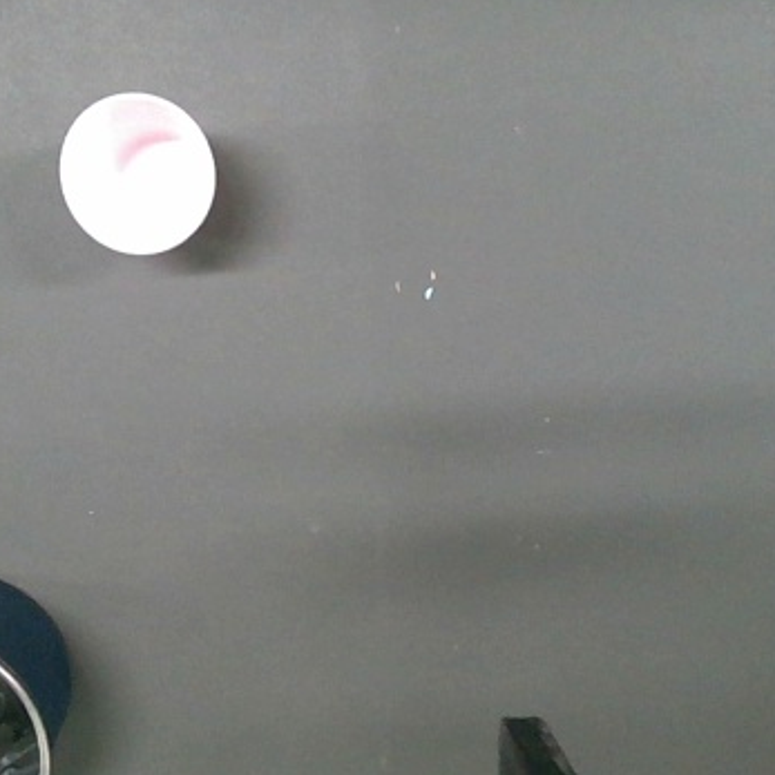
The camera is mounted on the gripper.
From the look of it, the cup is 18.5 inches from the camera.
The cup has a width of 3.1 inches.
